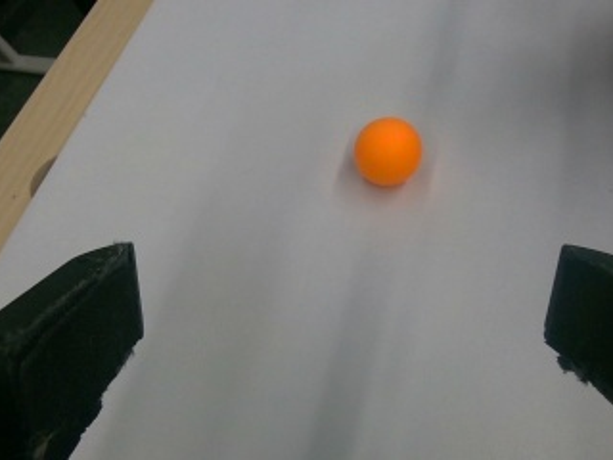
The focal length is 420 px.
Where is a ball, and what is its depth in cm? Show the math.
Position in the image: (387, 150)
Edges: (387, 117), (387, 188)
Apparent span = 188 - 117 = 71 px
True span: about 4.1 cm
Depth = focal length * true span / apparent span = 420 * 4.1 / 71 = 24.3 cm
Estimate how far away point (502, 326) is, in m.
0.217
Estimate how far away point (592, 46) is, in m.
0.282
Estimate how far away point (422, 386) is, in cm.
21.1
